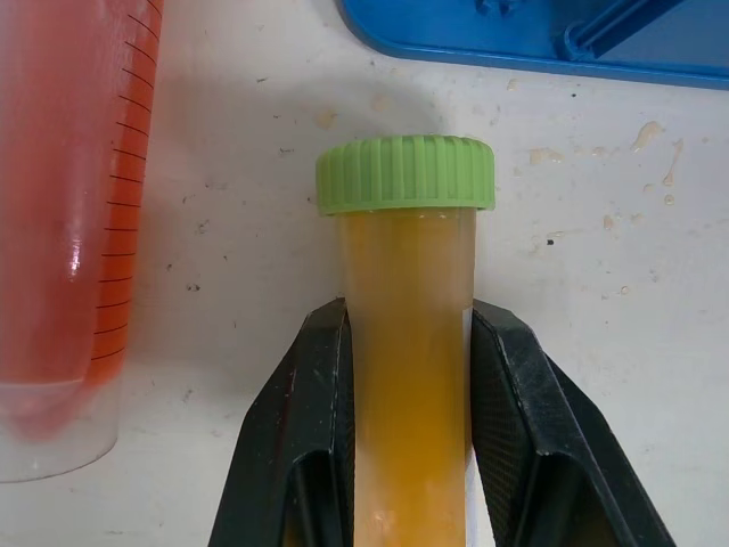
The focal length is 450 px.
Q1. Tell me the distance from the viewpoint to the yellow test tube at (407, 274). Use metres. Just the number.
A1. 0.080

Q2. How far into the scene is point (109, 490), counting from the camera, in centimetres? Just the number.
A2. 10.7

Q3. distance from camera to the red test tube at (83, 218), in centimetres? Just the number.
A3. 8.2

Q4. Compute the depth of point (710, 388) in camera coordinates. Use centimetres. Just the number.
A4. 12.0

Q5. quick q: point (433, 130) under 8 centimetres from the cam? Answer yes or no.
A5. no

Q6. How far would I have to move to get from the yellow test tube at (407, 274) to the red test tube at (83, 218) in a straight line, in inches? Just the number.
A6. 2.3

